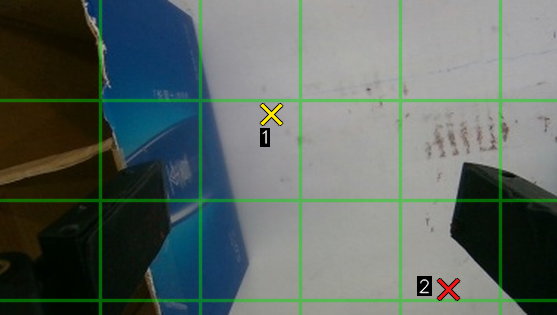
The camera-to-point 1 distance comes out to 11.8 inches.
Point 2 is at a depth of 12.6 inches.
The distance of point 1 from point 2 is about 9.7 inches.
